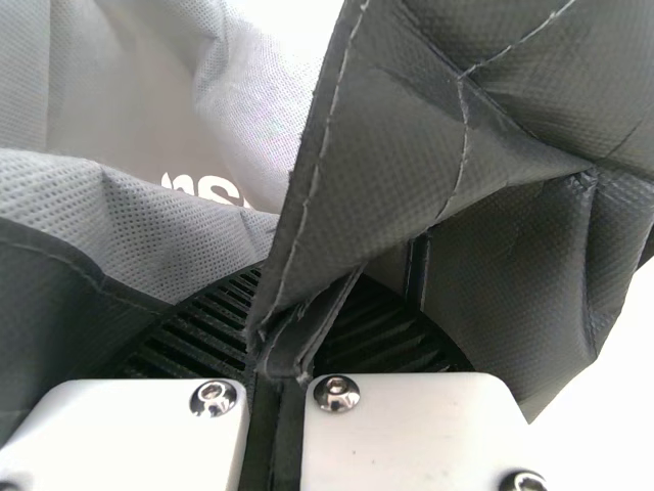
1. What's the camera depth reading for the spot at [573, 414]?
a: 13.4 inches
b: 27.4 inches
a
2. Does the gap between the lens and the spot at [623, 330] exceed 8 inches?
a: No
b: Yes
b
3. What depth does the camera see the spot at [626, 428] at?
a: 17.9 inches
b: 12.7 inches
b
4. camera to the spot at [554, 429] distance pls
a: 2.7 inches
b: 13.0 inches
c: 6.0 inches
b
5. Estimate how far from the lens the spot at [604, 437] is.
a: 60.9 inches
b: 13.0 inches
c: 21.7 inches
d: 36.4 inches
b
